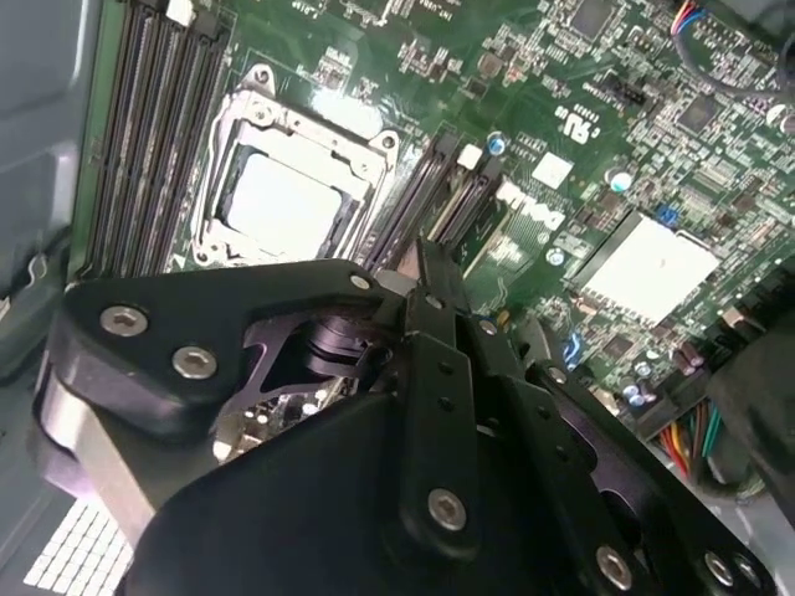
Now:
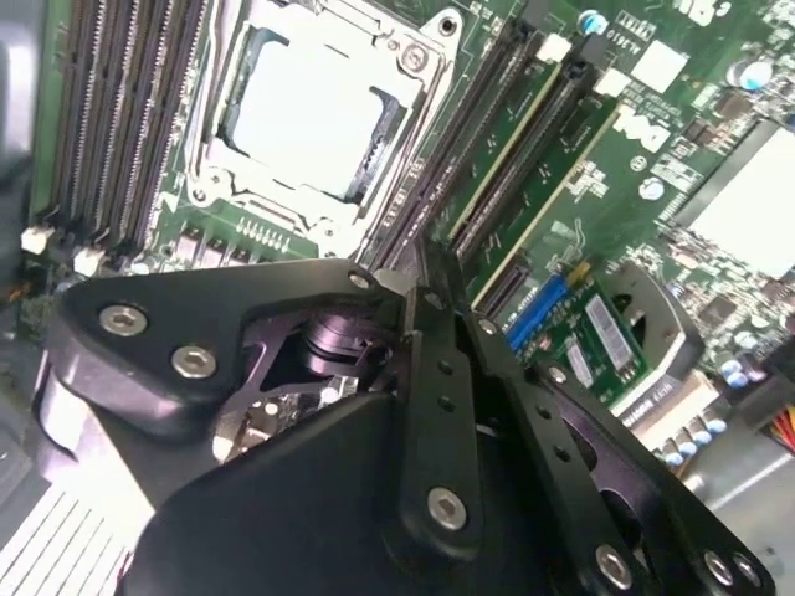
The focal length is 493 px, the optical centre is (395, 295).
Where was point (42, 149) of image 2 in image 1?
[80, 223]
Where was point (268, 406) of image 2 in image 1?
[260, 417]
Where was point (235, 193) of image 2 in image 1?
[230, 257]
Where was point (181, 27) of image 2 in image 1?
[188, 140]
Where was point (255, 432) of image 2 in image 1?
[249, 438]
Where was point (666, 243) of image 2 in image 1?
[569, 296]
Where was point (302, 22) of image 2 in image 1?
[278, 141]
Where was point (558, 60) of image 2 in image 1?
[471, 168]
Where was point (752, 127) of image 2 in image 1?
[627, 213]
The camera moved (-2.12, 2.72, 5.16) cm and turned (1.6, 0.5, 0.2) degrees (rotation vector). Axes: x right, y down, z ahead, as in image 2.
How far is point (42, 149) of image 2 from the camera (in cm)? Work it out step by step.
Match in image 1: (80, 223)
Lens distortion: small
Without the rotation = (80, 223) rotated by (-1.6, -0.5, -0.2) degrees = (75, 238)
Shift in y = 238 − 149 = 89 px
Pixels from centre = 238 − 295 = -57 px
Depth = (focal length × move down − pixels from centre × move ahead) / shift = (493 × 2.72 − (-57) × 5.16) / 89 = (1340.96 − (-294.12)) / 89 = 1635.08 / 89 = 18.4 cm
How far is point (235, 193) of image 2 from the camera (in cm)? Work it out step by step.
Match in image 1: (230, 257)
Lens distortion: small
Without the rotation = (230, 257) rotated by (-1.6, -0.5, -0.2) degrees = (225, 271)
Shift in y = 271 − 193 = 78 px
Pixels from centre = 271 − 295 = -24 px
Depth = (focal length × move down − pixels from centre × move ahead) / shift = (493 × 2.72 − (-24) × 5.16) / 78 = (1340.96 − (-123.84)) / 78 = 1464.8 / 78 = 18.8 cm
